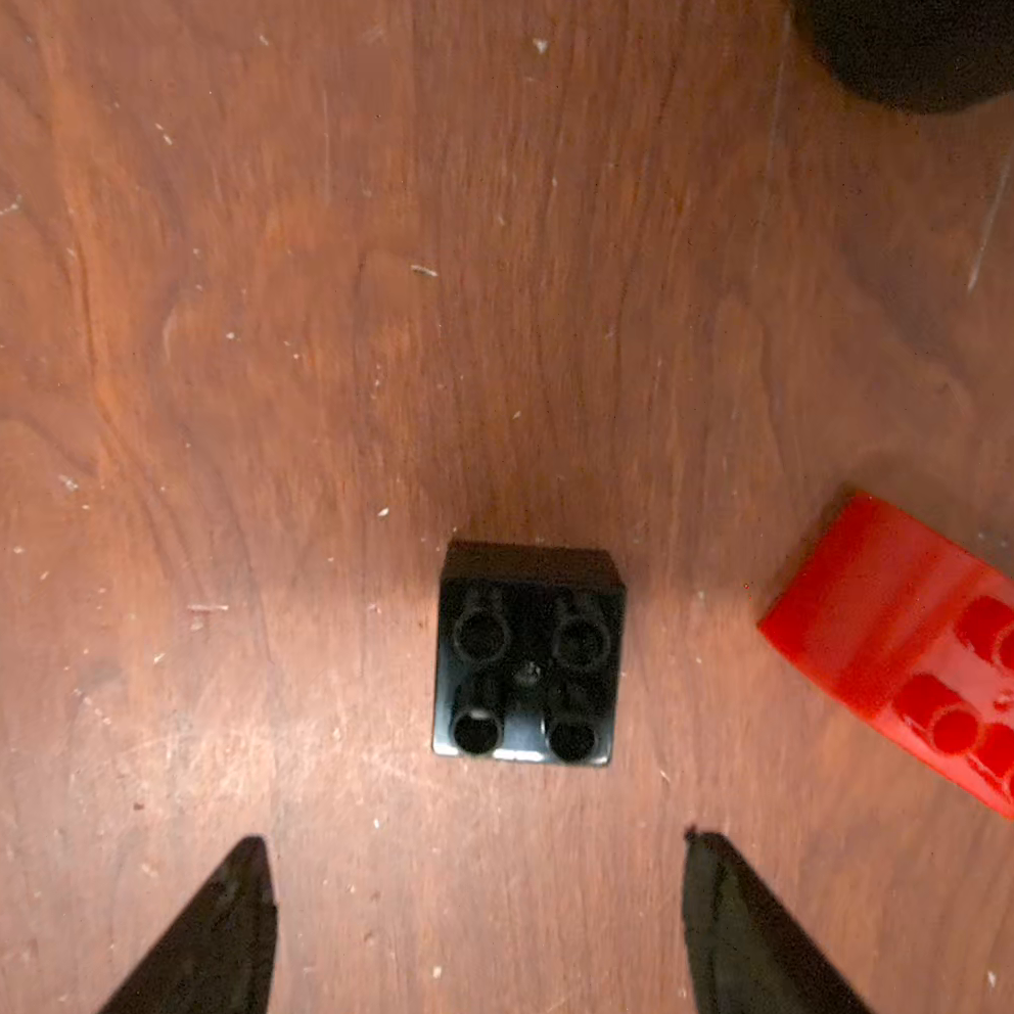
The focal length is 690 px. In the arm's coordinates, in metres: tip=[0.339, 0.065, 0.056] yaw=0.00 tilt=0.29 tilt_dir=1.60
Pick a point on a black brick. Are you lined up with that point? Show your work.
Black brick: at (527, 664)
Where the gripper would land: (491, 764)
Offset right in the picture ≈ 0.006 m
Offset up in the picture ≈ 0.017 m
Picture right, in the arm's axes = (cos(yaw), sin(yaw)) = (cos(0.00), sin(0.00)) = (1.000, 0.000)
Picture up, in the arm's axes = (-sin(yaw), cos(yaw)) = (0.000, 1.000)
Move = offset right · picture right + offset up · picture up = 0.006 · (1.000, 0.000) + 0.017 · (0.000, 1.000) = (0.006, 0.017) m
Target = tip + move = (0.339, 0.065) + (0.006, 0.017) = (0.345, 0.082) m
Distance to move = √(0.006² + 0.017²) = 0.018 m
Lined up (within 0.02 m)? 0.018 < 0.02, so yes
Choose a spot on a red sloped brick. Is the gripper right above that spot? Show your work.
Red sloped brick: at (939, 654)
Where the gripper would land: (491, 764)
Offset right in the picture ≈ 0.077 m
Offset up in the picture ≈ 0.019 m
Picture right, in the arm's axes = (cos(yaw), sin(yaw)) = (cos(0.00), sin(0.00)) = (1.000, 0.000)
Picture up, in the arm's axes = (-sin(yaw), cos(yaw)) = (0.000, 1.000)
Move = offset right · picture right + offset up · picture up = 0.077 · (1.000, 0.000) + 0.019 · (0.000, 1.000) = (0.077, 0.019) m
Target = tip + move = (0.339, 0.065) + (0.077, 0.019) = (0.416, 0.084) m
Distance to move = √(0.077² + 0.019²) = 0.079 m
Lined up (within 0.02 m)? 0.079 ≥ 0.02, so no
